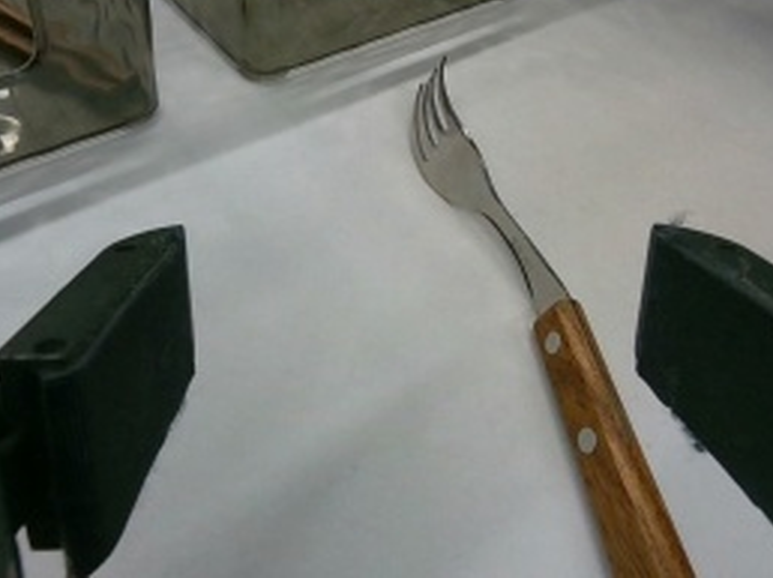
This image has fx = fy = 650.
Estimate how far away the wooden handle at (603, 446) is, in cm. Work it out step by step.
Physical size: about 1.4 cm
Edge pixels: (577, 458), (632, 435)
Size in pixels = sqrt((632 - 577)^2 + (458 - 435)^2) = 60 px
Distance from the camera = focal length * physical size / size in pixels = 650 * 1.4 / 60 = 15.2 cm
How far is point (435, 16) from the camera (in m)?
0.276
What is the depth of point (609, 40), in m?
0.295
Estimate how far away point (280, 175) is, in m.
0.209
